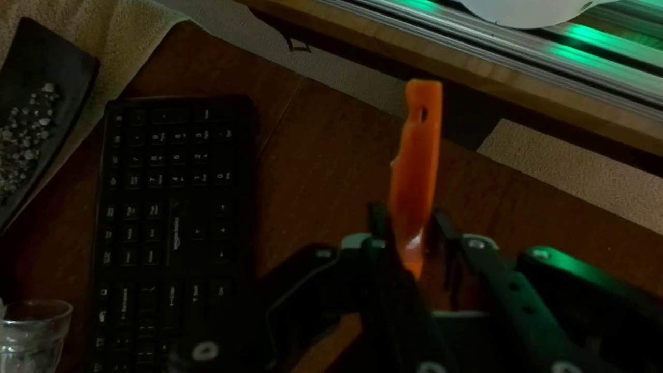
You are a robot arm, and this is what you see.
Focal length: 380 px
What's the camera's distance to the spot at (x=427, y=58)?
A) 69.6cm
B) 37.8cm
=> B
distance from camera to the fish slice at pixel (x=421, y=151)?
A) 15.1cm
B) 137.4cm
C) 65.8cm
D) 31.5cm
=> A
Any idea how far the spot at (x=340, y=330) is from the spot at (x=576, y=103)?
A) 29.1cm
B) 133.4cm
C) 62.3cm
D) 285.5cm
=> A
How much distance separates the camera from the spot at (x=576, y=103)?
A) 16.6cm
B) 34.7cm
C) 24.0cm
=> B
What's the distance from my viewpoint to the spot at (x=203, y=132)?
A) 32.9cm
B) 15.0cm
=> A
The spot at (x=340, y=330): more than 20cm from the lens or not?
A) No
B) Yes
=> B
